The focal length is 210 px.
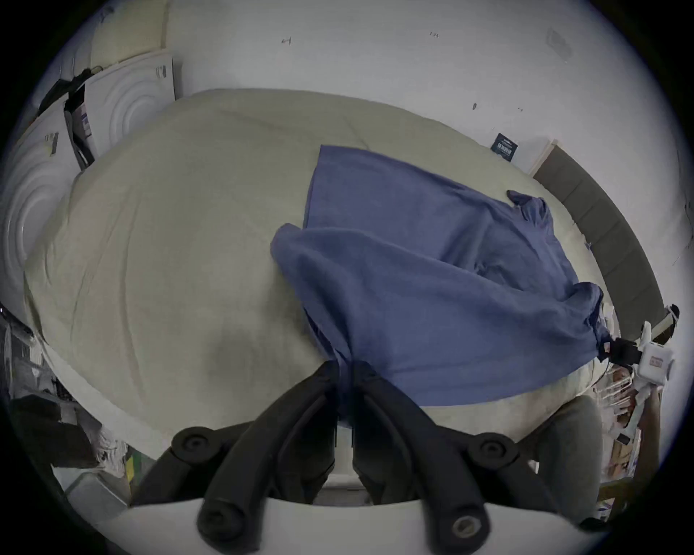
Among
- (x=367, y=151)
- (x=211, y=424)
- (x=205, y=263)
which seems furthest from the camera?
(x=367, y=151)

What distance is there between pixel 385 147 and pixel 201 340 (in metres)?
0.410

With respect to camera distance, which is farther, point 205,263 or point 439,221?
point 439,221

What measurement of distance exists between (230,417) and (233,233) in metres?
0.157

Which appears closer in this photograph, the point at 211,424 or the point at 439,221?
the point at 211,424

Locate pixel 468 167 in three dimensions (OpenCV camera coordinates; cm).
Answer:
(31.4, -28.7, 41.9)

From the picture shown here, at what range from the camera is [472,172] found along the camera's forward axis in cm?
40.4

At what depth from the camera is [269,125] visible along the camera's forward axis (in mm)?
309

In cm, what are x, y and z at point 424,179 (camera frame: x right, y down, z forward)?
(12.2, -15.8, 28.7)

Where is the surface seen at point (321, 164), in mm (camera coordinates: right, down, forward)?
(-36, -156, 253)

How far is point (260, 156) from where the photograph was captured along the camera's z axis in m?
0.244

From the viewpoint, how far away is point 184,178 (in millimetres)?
201

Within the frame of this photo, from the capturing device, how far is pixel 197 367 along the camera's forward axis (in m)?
0.117

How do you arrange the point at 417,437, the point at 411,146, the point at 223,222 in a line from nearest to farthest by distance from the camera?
the point at 417,437 < the point at 223,222 < the point at 411,146

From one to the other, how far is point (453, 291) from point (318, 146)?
289mm

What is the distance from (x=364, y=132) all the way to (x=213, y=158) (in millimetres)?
303

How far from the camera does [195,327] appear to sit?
12.9cm

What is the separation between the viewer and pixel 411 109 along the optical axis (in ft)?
2.489

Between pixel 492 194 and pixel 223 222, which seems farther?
pixel 492 194

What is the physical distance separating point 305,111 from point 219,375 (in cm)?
56.3

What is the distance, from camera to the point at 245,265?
0.162 metres

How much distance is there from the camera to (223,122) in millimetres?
306

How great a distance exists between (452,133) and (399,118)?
12.06 inches
